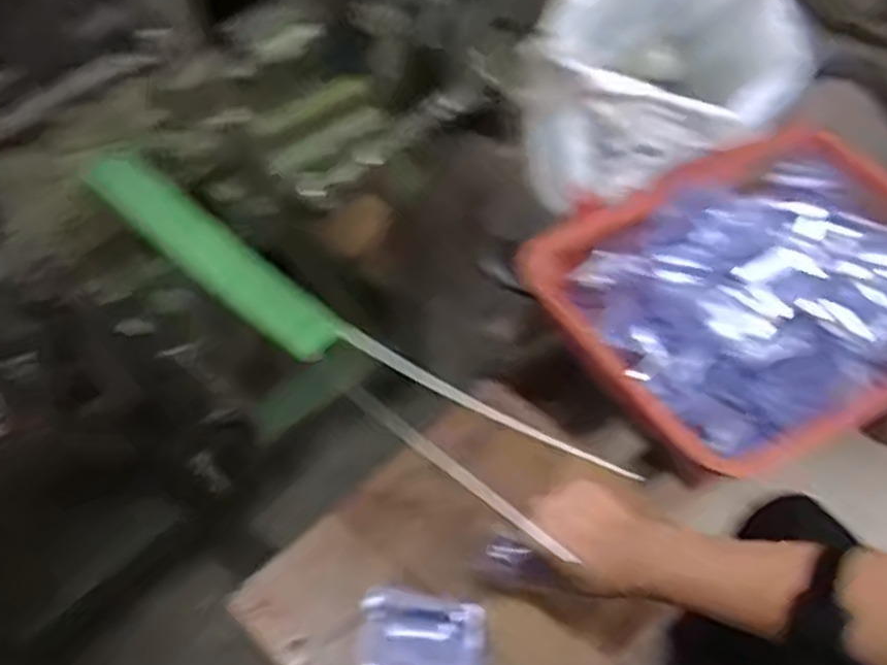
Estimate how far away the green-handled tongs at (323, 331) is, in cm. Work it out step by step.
Edges: (111, 154), (625, 480)
Real span ≈ 41.2 cm
Span in the image = √((625 − 111)² + (480 − 154)²) = 609 px
Focal length ≈ 810 px
Distance from the camera = focal length × real span ÷ span in the image = 810 × 41.2 ÷ 609 = 54.8 cm
